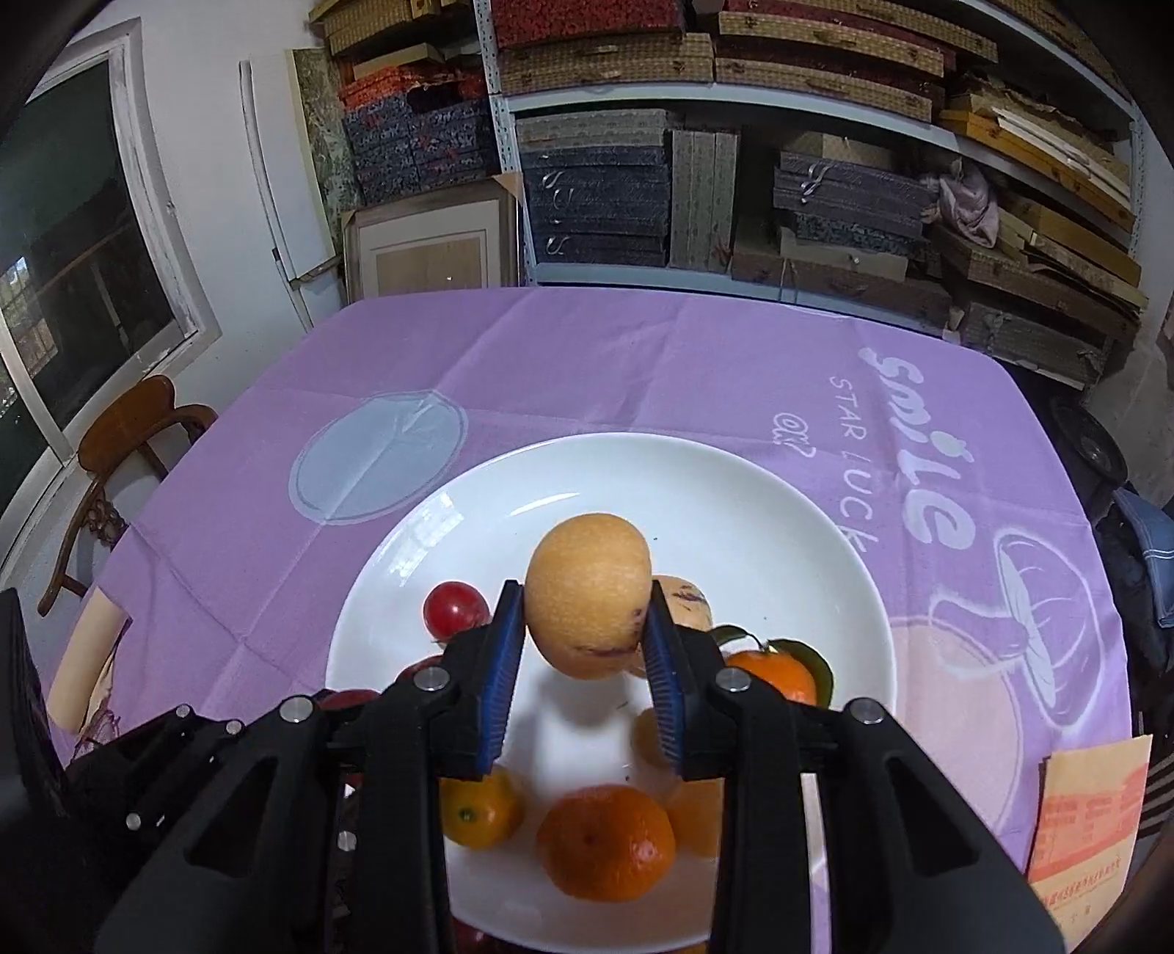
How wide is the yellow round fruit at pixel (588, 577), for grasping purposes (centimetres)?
3.1 cm
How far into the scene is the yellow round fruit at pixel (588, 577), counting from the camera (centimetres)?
10.4 cm
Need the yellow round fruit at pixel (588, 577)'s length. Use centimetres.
4.4 cm
